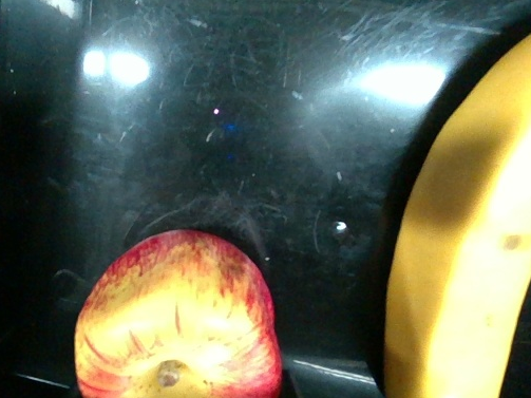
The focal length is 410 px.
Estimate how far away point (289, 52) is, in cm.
14.8
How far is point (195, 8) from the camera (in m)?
0.147
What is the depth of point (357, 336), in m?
0.180
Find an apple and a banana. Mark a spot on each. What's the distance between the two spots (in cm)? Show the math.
Apple: at (179, 359), depth ≈ 11.9 cm
Banana: at (473, 232), depth ≈ 12.3 cm
Offset in the image plane ≈ 9.6 cm
Depth offset = 12.3 − 11.9 = 0.4 cm
Total distance = √(offset in the image plane² + depth offset²) = √(9.6² + 0.4²) = 9.6 cm
